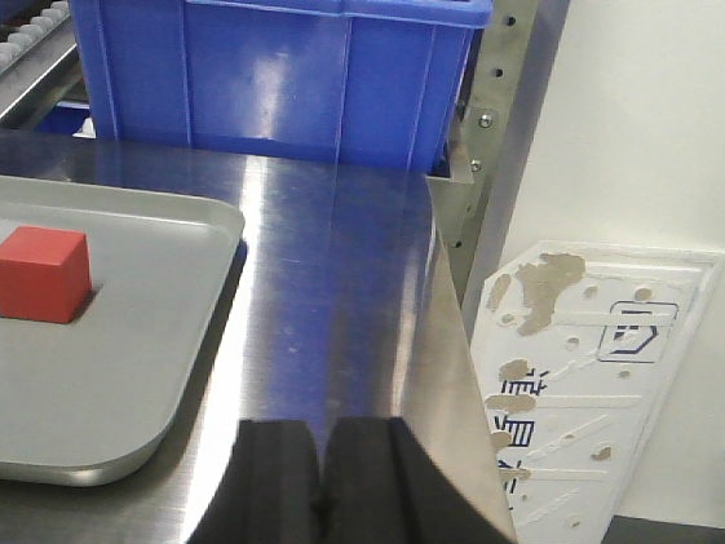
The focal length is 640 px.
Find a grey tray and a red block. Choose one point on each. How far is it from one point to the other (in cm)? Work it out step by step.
Grey tray: pixel (14, 399), depth ≈ 28.3 cm
Red block: pixel (40, 270), depth ≈ 31.0 cm
Offset in the image plane ≈ 5.7 cm
Depth offset = 31.0 - 28.3 = 2.7 cm
Straight-line distance = √(offset in the image plane² + depth offset²) = √(5.7² + 2.7²) = 6.3 cm
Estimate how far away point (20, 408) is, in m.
0.28
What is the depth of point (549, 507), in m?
1.06
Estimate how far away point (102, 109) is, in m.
0.58
